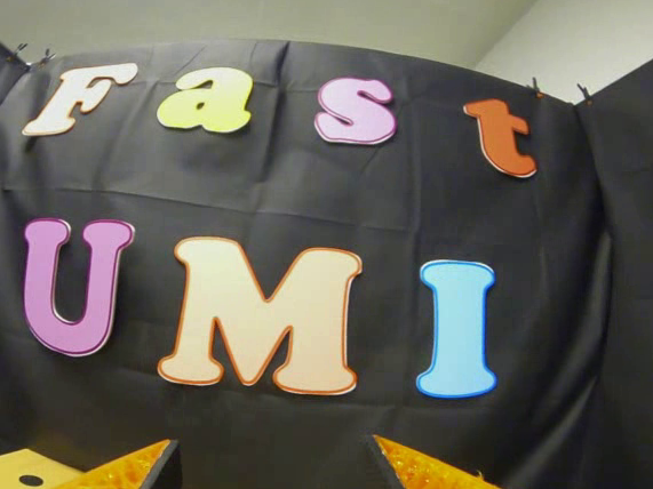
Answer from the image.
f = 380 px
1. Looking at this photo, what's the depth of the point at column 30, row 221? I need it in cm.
65.2 cm
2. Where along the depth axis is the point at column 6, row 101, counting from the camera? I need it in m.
0.758 m
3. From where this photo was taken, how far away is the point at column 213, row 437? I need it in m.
0.584 m
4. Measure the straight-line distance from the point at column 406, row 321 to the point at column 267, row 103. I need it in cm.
68.4 cm
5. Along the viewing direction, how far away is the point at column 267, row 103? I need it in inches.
34.4 in
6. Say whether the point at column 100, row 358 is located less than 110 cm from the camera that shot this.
yes
